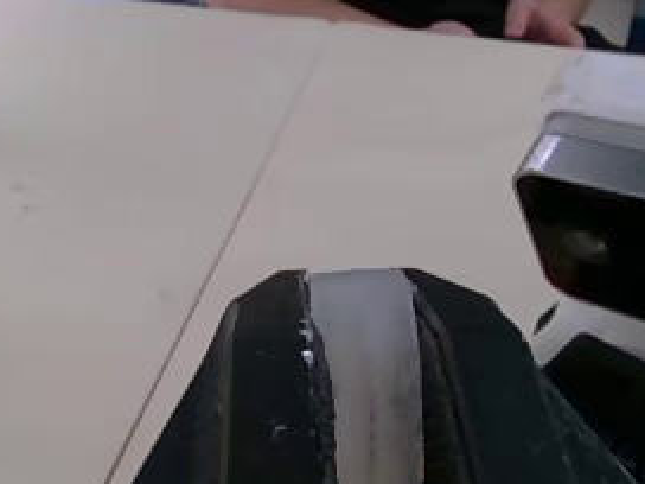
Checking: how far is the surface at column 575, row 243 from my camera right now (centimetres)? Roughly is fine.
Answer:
18 centimetres
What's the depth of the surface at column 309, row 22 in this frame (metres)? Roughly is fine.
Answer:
0.76 metres
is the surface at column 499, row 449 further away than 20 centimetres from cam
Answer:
No
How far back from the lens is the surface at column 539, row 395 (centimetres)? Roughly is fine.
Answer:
8 centimetres
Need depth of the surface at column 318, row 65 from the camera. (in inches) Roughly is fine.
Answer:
27 inches
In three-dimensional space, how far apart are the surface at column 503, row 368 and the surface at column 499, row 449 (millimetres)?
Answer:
11 millimetres
